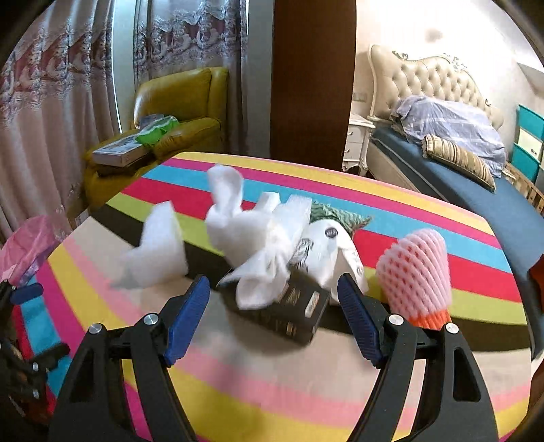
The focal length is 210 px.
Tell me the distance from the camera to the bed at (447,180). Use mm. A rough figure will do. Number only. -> 768
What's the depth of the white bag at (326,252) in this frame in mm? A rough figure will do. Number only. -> 174
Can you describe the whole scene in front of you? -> A surface with bright, colourful stripes holds a pile of mostly white, crumpled-looking items and a dark box-like object. Behind it are a leather armchair and patterned curtains on the left, and a bed with a tufted headboard on the right. Black gripper parts show along the bottom of the view.
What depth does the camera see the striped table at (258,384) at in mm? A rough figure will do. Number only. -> 128
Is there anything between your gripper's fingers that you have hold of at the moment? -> No, the gripper isn't holding anything.
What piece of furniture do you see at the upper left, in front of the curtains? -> A yellowish-green leather armchair
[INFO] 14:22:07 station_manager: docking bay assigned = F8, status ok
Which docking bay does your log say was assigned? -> The log says docking bay F8 was assigned.
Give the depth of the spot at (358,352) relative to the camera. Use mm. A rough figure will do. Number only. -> 145
